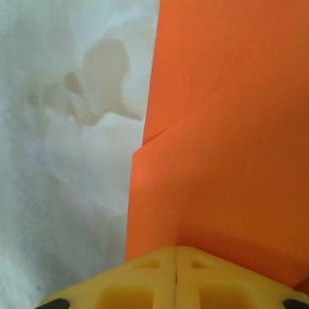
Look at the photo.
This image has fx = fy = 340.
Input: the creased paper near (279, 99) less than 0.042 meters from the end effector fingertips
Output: No
